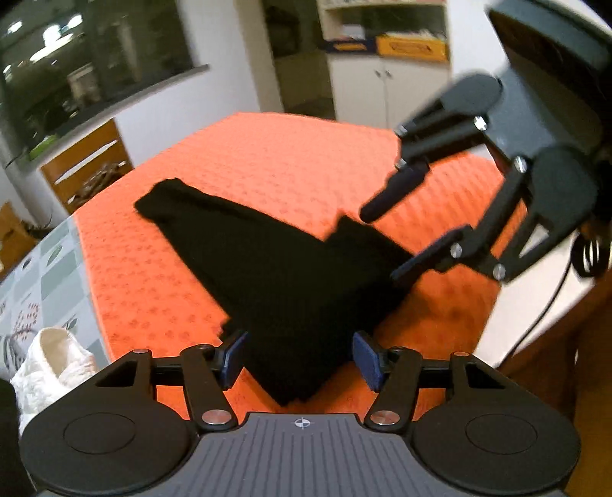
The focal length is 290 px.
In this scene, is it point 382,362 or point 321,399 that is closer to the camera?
point 382,362

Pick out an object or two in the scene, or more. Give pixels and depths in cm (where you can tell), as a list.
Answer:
- cable (535, 324)
- black garment (275, 268): 28.5 cm
- orange cloth (268, 164): 47.1 cm

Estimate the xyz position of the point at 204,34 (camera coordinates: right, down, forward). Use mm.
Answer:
(-737, -1743, 1533)

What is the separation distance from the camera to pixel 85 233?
0.45 meters

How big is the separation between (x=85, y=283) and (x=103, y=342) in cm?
14.3

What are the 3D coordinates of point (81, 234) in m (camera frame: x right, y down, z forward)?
(-0.450, -0.064, 0.453)

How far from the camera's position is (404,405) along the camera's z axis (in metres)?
0.07

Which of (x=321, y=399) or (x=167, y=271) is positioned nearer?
(x=321, y=399)

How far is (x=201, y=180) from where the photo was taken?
0.48 meters

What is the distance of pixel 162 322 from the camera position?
26.6 cm

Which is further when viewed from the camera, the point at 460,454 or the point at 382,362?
the point at 382,362

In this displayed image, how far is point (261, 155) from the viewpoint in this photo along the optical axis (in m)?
0.51

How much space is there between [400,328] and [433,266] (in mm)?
84

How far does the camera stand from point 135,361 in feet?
0.28

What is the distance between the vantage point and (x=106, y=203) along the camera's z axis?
524mm

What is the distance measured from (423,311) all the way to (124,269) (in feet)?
1.21

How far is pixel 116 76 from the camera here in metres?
1.31

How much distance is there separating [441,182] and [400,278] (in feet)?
0.86
